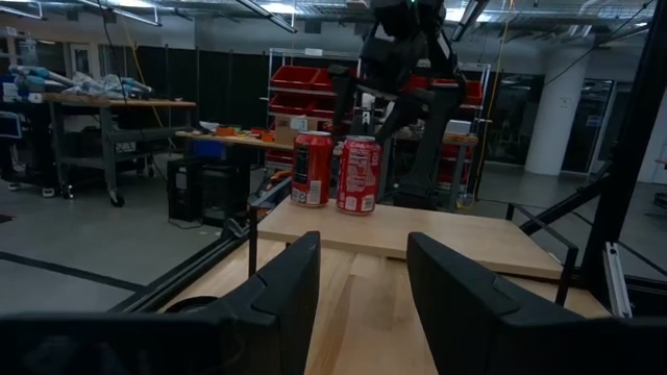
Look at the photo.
**Question:** Is the gap between the camera and the shelf @ 448,234 smaller than 1 meter?
**Answer:** yes

**Question:** Work out how far the point at 465,233 is from the camera's viewpoint.
**Answer:** 0.52 meters from the camera.

**Question:** What's the 3D distance the point at 106,116 to the shelf @ 448,234?
**Answer:** 3.55 meters

